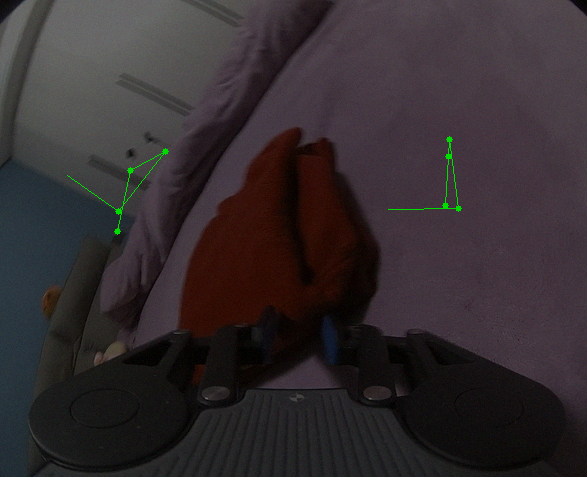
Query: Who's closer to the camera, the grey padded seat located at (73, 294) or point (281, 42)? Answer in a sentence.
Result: The closer one is point (281, 42).
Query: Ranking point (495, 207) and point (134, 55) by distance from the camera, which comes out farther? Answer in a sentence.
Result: Point (134, 55) is further away.
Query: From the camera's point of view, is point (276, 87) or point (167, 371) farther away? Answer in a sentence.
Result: It's point (276, 87).
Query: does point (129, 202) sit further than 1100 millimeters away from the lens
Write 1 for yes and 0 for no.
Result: 1
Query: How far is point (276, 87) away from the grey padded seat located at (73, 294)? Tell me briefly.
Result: Around 1699 millimeters.
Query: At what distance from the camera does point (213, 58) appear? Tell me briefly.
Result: 1548 millimeters from the camera.
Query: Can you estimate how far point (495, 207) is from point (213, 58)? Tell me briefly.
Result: Just about 2084 millimeters.
